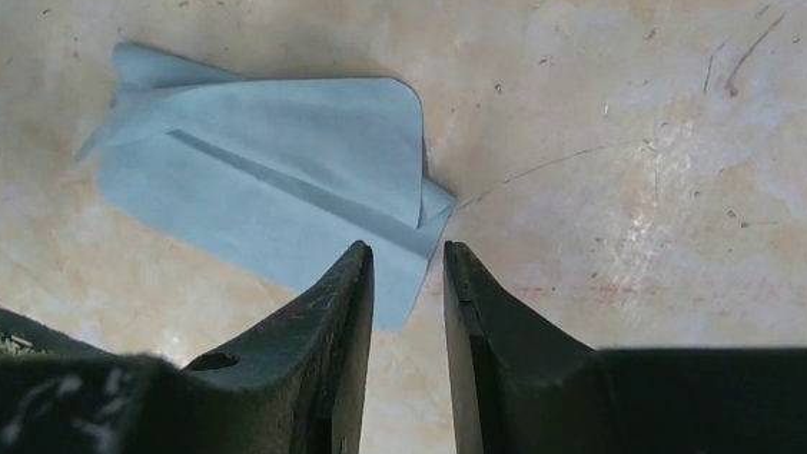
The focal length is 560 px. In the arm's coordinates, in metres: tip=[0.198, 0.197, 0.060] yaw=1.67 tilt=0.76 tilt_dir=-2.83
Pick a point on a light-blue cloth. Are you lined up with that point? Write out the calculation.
Light-blue cloth: pixel (268, 174)
Where the gripper would land if lowered straight down: (440, 213)
Gap right in the picture ≈ -0.065 m
Gap up in the picture ≈ 0.012 m
Picture right, in the arm's axes = (cos(yaw), sin(yaw)) = (cos(1.67), sin(1.67)) = (-0.099, 0.995)
Picture up, in the arm's axes = (-sin(yaw), cos(yaw)) = (-0.995, -0.099)
Move = gap right * picture right + gap up * picture up = -0.065 * (-0.099, 0.995) + 0.012 * (-0.995, -0.099) = (-0.006, -0.066) m
New position = tip + move = (0.198, 0.197) + (-0.006, -0.066) = (0.192, 0.131) m
Distance to move = sqrt((-0.006)^2 + (-0.066)^2) = 0.066 m
Lined up (within 0.02 m)? 0.066 >= 0.02, so no
